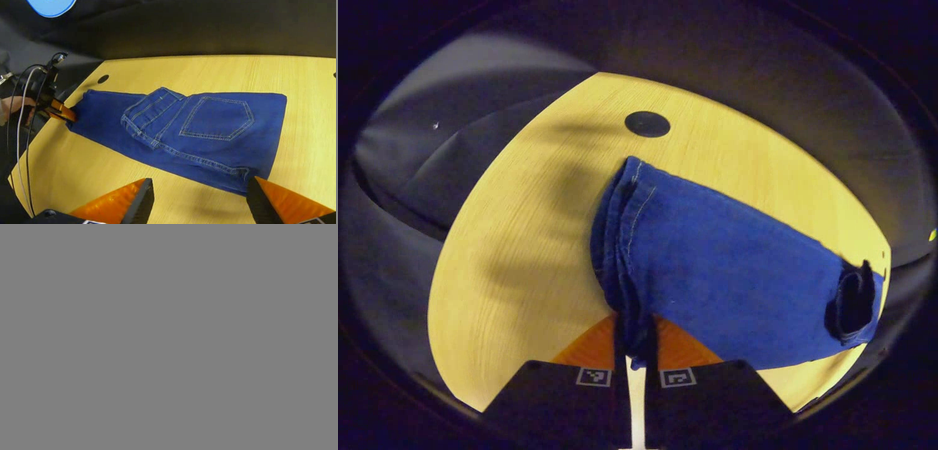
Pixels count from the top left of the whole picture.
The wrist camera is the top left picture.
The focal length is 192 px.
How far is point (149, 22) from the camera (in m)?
0.521
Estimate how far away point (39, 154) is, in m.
0.495
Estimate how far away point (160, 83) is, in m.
0.576
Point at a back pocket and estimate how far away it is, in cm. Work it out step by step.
Position in the image: (216, 118)
Endpoints: (188, 115), (253, 122)
Size in pixels = √((253 - 188)² + (122 - 115)²) = 65 px
Physical size ≈ 13.1 cm
Depth = focal length × physical size / size in pixels = 192 × 13.1 / 65 = 38.7 cm
